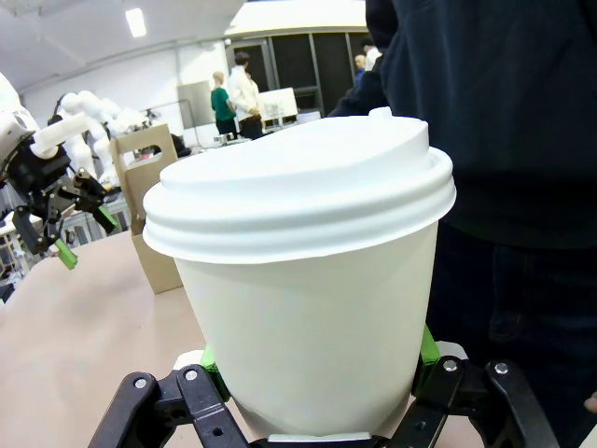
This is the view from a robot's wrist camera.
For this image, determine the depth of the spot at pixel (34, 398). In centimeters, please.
Estimated at 25.9 cm.
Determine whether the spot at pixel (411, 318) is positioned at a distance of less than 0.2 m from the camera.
yes
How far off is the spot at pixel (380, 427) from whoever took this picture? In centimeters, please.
The depth is 9.9 cm.
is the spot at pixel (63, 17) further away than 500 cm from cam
no
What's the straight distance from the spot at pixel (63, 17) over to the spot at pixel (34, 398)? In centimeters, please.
Somewhere around 367.1 cm.
